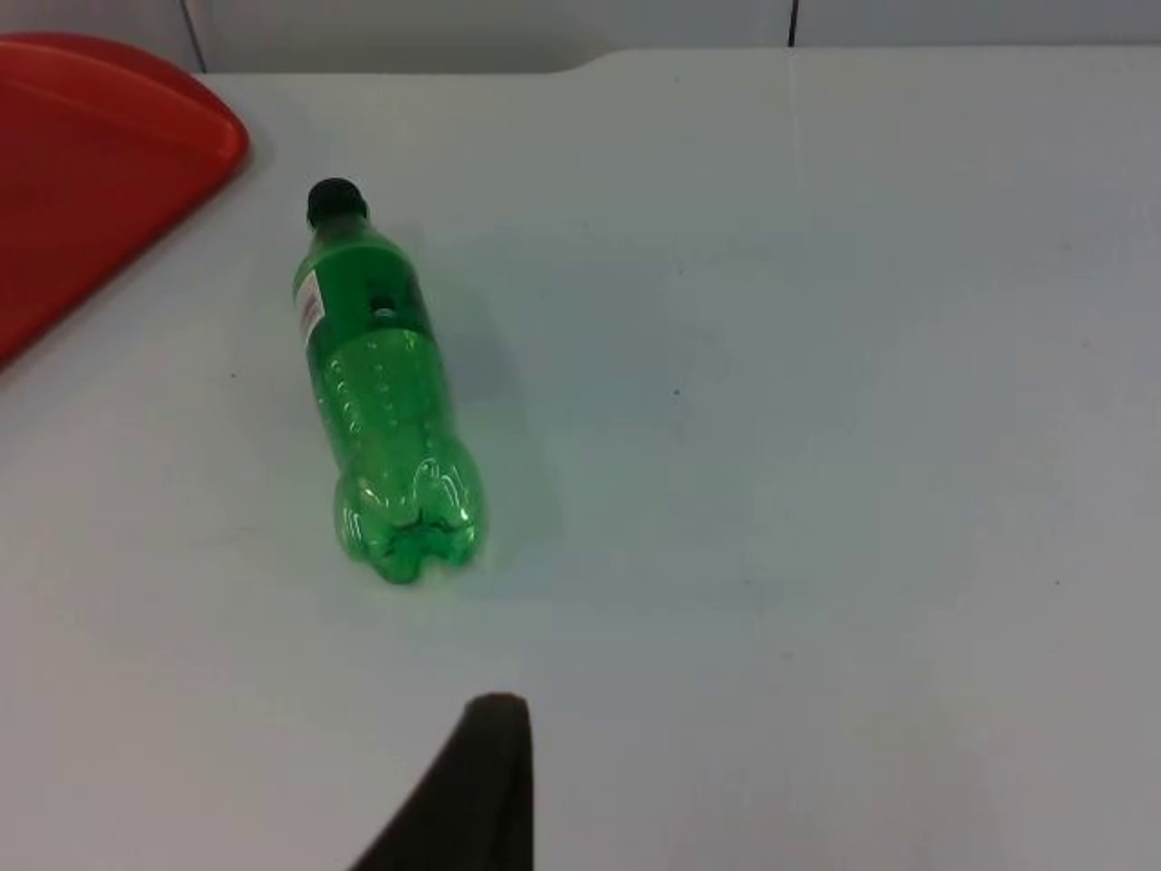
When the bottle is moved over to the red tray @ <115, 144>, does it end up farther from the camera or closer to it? Farther
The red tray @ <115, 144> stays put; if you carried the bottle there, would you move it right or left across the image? Left
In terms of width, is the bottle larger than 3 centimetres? Yes
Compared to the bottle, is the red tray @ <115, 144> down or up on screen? Up
